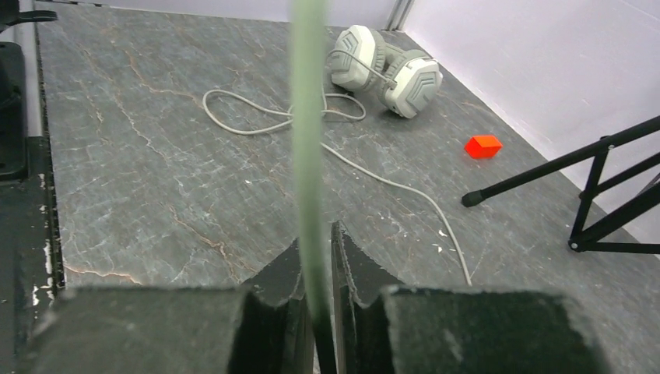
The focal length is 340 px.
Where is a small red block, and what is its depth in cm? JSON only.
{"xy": [482, 147], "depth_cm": 51.1}
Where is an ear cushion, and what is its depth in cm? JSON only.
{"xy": [413, 54], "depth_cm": 47.1}
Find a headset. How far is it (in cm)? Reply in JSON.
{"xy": [406, 86], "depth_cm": 45.6}
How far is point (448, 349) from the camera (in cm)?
3.0
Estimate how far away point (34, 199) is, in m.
0.269
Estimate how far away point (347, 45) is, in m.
0.474
